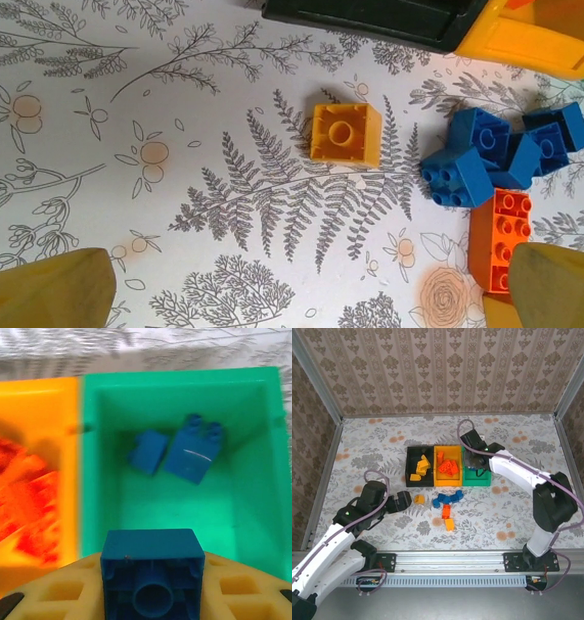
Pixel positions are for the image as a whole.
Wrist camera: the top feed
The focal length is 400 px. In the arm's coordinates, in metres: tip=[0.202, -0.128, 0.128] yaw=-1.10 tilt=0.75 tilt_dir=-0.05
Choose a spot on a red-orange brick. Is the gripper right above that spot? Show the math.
Red-orange brick: at (505, 235)
Spot straight below the gripper: (211, 227)
Offset right in the image ≈ 0.179 m
Offset up in the image ≈ -0.014 m
Image right, in the arm's axes = (cos(yaw), sin(yaw)) = (cos(-1.10), sin(-1.10)) = (0.454, -0.891)
Image up, in the arm's axes = (-sin(yaw), cos(yaw)) = (0.891, 0.454)
Move = offset right × image right + offset up × image up = 0.179 × (0.454, -0.891) + (-0.014) × (0.891, 0.454) = (0.069, -0.166) m
Target = tip + move = (0.202, -0.128) + (0.069, -0.166) = (0.271, -0.294) m
Distance to move = √(0.069² + (-0.166)²) = 0.180 m
Lined up (within 0.02 m)? 0.180 ≥ 0.02, so no
